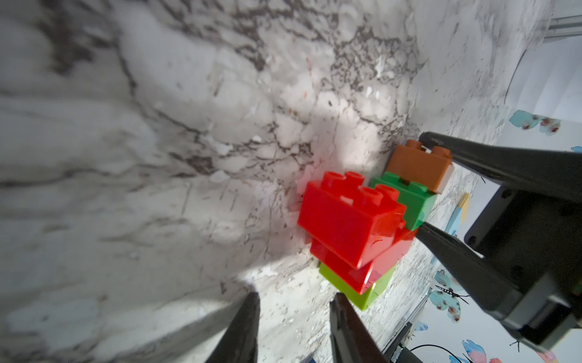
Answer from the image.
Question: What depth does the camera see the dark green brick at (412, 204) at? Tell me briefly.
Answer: Depth: 117mm.

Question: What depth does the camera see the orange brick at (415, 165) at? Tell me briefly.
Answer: Depth: 129mm.

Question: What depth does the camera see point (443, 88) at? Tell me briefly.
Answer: Depth: 164mm.

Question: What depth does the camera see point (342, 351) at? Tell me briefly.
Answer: Depth: 75mm.

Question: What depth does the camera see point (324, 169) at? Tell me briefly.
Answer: Depth: 98mm.

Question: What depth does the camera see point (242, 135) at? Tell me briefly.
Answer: Depth: 65mm.

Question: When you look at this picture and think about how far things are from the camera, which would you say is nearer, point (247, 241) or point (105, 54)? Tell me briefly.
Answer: That's point (105, 54).

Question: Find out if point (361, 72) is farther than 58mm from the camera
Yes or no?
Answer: Yes

